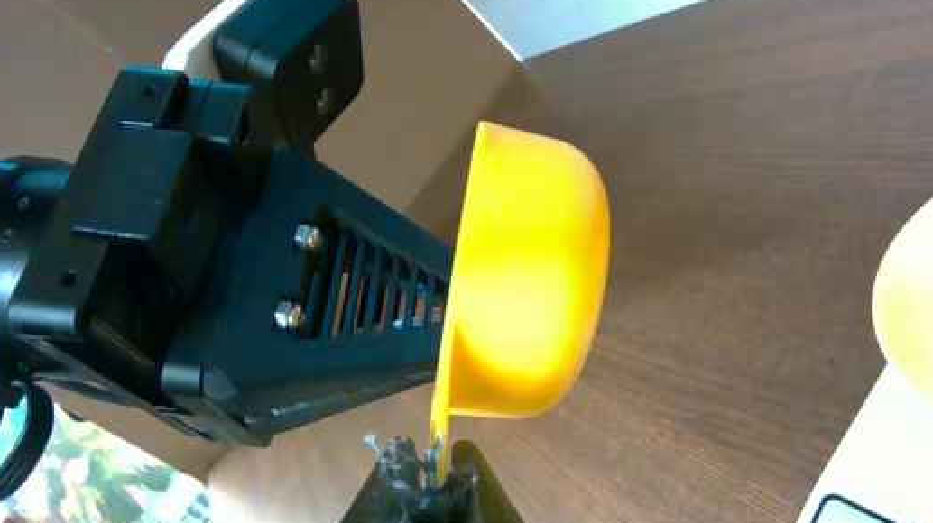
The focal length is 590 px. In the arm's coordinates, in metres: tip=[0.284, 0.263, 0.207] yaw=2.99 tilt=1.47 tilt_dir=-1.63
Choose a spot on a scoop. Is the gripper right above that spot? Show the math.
Scoop: pixel (529, 266)
Going straight down, the gripper lands: below the image
Error right in the image ≈ 0.027 m
Error up in the image ≈ 0.025 m
Image right, in the arm's axes = (cos(yaw), sin(yaw)) = (cos(2.99), sin(2.99)) = (-0.989, 0.151)
Image up, in the arm's axes = (-sin(yaw), cos(yaw)) = (-0.151, -0.989)
Move = error right × image right + error up × image up = 0.027 × (-0.989, 0.151) + 0.025 × (-0.151, -0.989) = (-0.030, -0.021) m
Target = tip + move = (0.284, 0.263) + (-0.030, -0.021) = (0.254, 0.242) m
Length of the move = √((-0.030)² + (-0.021)²) = 0.037 m
Lined up (within 0.02 m)? 0.037 ≥ 0.02, so no
